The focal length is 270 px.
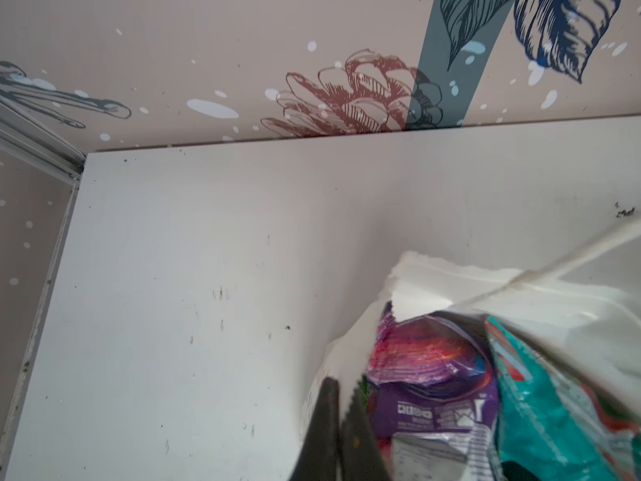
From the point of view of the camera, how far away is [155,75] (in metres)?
0.339

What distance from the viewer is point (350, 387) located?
3.37 inches

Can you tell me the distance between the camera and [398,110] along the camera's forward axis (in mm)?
385

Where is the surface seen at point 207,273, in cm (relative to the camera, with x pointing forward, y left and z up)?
(37.3, 15.0, -4.0)

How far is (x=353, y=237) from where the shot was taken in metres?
0.364

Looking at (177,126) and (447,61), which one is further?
(177,126)

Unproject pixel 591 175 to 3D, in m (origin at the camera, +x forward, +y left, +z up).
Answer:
(0.350, -0.375, 0.084)

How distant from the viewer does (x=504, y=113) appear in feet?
1.269

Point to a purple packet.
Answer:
(432, 374)

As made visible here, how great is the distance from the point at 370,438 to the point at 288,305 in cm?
28.9

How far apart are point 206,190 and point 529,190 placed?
0.459m

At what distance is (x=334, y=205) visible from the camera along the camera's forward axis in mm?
380

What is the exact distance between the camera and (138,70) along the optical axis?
1.094 ft

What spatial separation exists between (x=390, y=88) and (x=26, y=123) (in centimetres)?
50.7

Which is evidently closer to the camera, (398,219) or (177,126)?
(398,219)

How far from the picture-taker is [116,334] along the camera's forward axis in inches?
14.39

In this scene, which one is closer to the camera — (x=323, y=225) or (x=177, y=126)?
(x=323, y=225)

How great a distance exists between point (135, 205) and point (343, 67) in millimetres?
347
